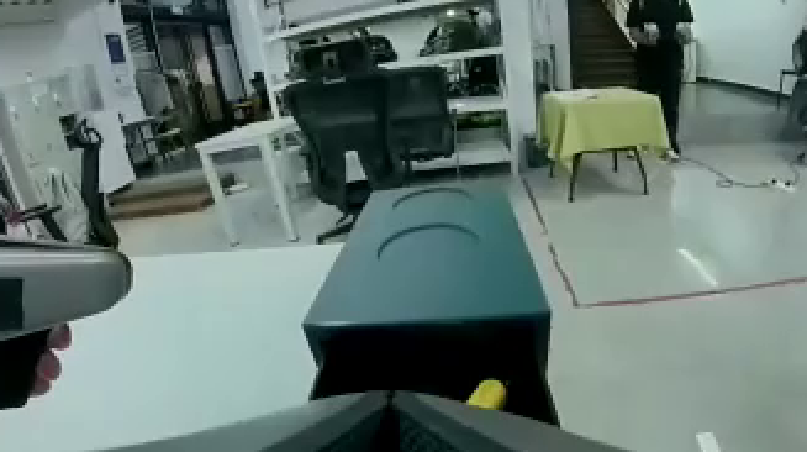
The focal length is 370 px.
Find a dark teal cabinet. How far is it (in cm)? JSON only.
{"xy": [433, 263], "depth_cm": 27.1}
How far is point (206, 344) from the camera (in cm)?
34.7
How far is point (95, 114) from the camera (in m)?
3.964
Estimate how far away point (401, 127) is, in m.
2.334
